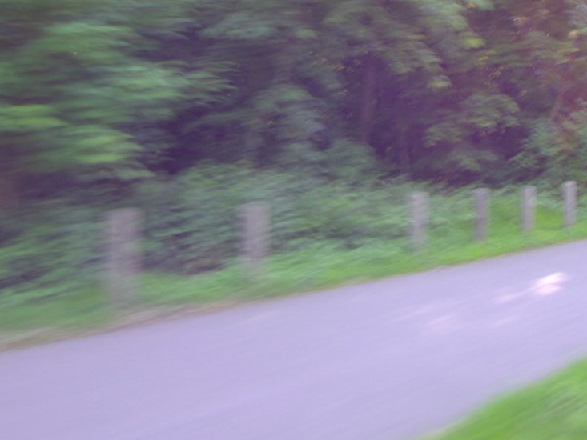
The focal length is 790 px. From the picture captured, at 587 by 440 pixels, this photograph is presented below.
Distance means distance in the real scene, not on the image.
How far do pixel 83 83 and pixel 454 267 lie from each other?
5.04 meters

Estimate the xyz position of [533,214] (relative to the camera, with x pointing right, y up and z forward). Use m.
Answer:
(4.38, 0.11, 14.90)

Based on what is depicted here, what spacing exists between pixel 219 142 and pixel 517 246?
5052 millimetres

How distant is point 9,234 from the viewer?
8115mm

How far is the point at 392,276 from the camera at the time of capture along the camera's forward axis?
30.3ft

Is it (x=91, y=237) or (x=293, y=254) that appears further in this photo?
(x=293, y=254)

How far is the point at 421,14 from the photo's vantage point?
11.3 metres

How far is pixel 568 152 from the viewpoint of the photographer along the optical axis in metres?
18.5

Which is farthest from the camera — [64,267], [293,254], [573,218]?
[573,218]

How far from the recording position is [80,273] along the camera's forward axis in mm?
7570

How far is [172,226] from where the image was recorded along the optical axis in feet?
29.4

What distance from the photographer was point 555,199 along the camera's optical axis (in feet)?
55.1

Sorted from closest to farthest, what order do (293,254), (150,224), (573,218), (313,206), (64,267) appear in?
1. (64,267)
2. (150,224)
3. (293,254)
4. (313,206)
5. (573,218)

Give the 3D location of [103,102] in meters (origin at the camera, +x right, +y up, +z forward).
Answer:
(-1.86, 1.11, 7.62)

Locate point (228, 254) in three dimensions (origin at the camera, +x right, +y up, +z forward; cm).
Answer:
(-77, -38, 930)

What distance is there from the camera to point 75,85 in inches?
307

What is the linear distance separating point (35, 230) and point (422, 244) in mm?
5236

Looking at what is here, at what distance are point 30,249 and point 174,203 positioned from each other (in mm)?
1979

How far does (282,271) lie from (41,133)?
9.32 feet

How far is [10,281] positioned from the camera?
7774 millimetres

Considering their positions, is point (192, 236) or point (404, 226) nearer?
point (192, 236)

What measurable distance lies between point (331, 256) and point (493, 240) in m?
3.15

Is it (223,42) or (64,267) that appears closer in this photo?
(64,267)
